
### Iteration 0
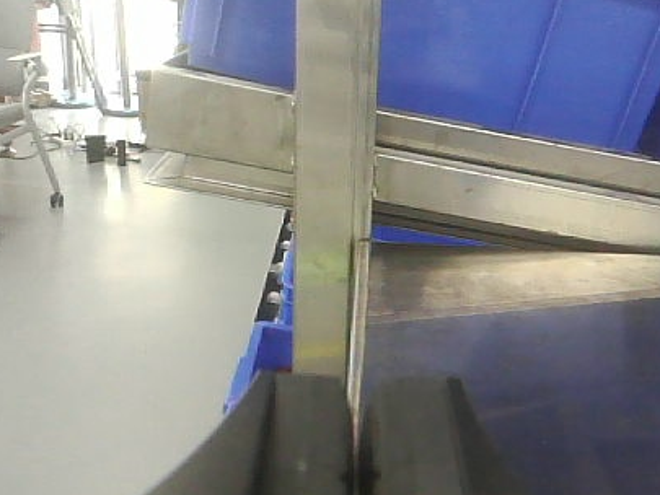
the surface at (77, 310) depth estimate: 196.9 cm
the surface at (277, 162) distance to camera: 66.8 cm
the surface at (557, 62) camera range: 71.9 cm
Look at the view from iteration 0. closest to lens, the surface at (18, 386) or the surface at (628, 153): the surface at (628, 153)

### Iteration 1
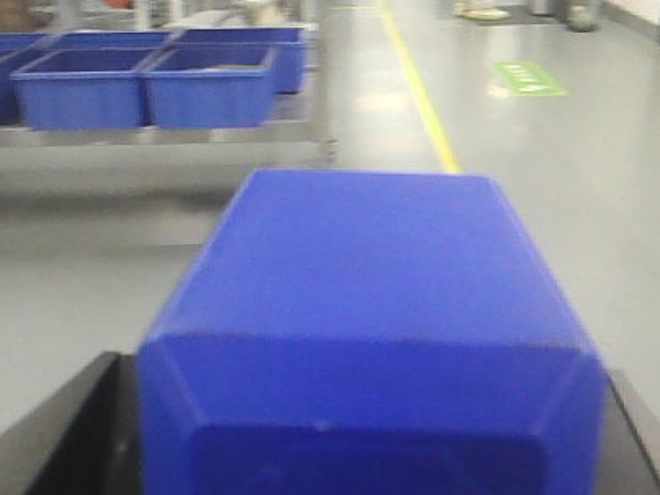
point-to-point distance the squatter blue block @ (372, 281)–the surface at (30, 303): 221.5 cm
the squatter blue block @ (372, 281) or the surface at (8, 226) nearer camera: the squatter blue block @ (372, 281)
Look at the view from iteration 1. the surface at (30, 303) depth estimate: 215.2 cm
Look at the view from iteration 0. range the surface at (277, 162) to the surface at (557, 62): 26.9 cm
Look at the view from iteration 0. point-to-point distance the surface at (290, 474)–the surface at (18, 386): 166.2 cm
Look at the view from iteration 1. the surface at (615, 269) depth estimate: 231.1 cm
